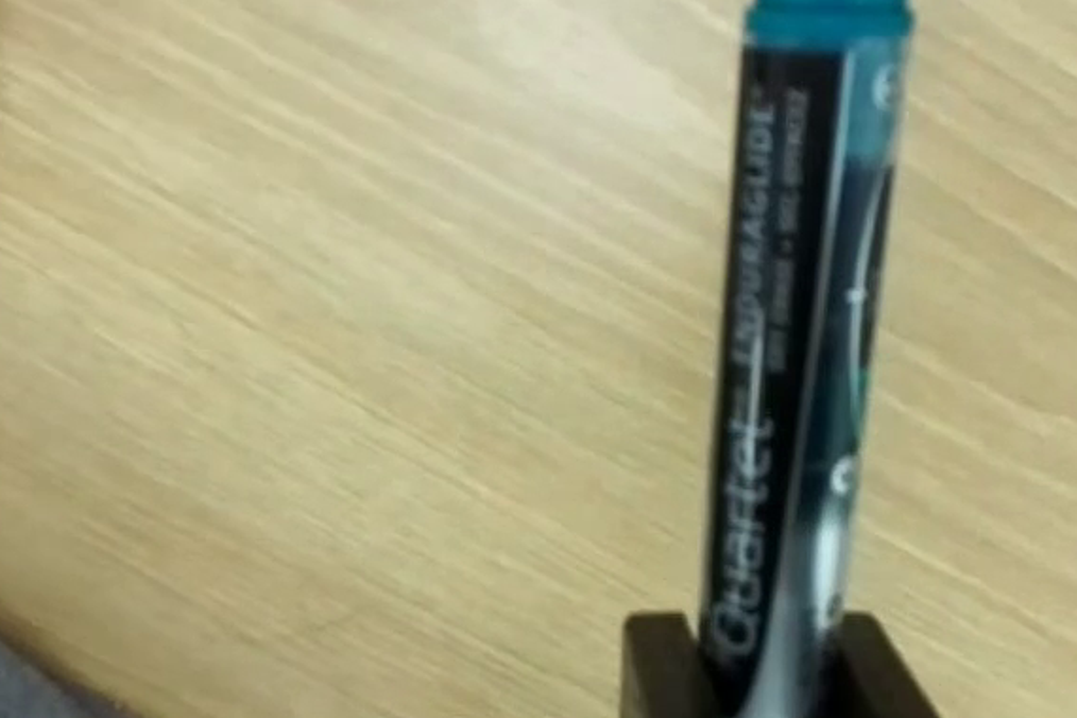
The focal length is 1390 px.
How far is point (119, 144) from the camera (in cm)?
31.0
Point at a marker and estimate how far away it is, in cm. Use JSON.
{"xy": [798, 305], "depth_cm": 13.3}
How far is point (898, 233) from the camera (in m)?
0.301
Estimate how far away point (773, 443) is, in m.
0.140
